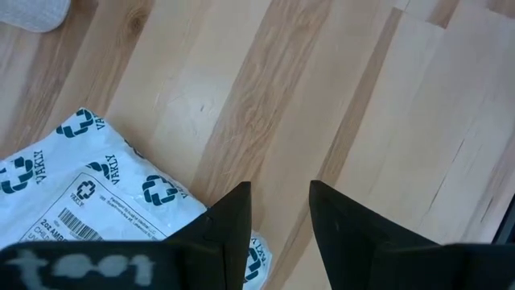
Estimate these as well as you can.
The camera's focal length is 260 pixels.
Estimate how far the white packet at column 76, row 197 sits to the left or right of the gripper tips.
a: 0.129 m to the left b: 0.129 m to the right

a

Given the gripper's current pointing direction, how far ahead of the fingertips is the white packet at column 76, row 197?
a: 0.050 m b: 0.074 m

a

